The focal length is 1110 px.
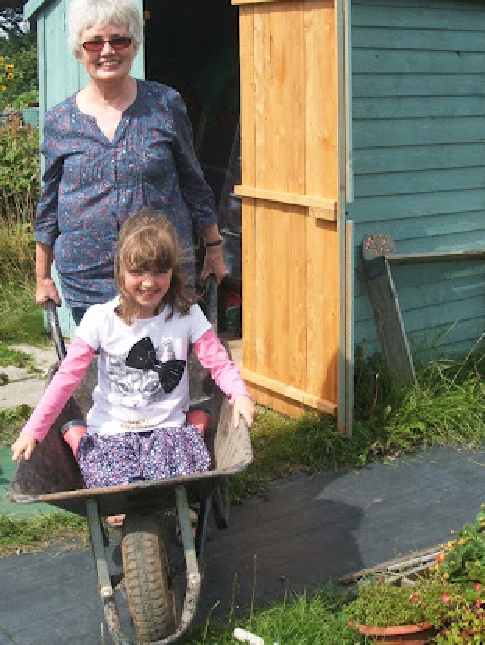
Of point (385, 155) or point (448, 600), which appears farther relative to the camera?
point (385, 155)

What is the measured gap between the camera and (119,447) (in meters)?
3.75

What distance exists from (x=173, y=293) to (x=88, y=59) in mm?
948

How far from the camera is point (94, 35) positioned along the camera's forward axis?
3958 mm

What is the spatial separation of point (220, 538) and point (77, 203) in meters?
1.52

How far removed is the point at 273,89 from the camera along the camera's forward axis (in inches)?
228

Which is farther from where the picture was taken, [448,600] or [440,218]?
[440,218]

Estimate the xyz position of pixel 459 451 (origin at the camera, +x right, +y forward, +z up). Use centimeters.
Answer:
(111, 575, -66)

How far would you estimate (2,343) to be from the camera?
7533 mm

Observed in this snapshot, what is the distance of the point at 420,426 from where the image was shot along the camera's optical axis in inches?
227

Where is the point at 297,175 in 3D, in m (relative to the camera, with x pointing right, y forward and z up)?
(0.28, 5.72, 0.76)

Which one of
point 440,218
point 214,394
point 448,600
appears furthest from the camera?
point 440,218

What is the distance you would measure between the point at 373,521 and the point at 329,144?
5.99 feet

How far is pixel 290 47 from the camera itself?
5619 millimetres

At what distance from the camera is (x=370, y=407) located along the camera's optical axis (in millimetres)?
5828

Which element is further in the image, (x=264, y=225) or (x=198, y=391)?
(x=264, y=225)

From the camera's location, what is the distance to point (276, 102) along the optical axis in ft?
19.0

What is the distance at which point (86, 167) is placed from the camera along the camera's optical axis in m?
4.15

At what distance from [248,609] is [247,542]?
2.18ft

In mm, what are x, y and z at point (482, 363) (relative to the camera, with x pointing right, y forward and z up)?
(1386, 6488, -238)

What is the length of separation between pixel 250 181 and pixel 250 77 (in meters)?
0.56

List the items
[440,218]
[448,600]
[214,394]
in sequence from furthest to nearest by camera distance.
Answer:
[440,218] > [214,394] > [448,600]

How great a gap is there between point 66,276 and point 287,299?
1882mm
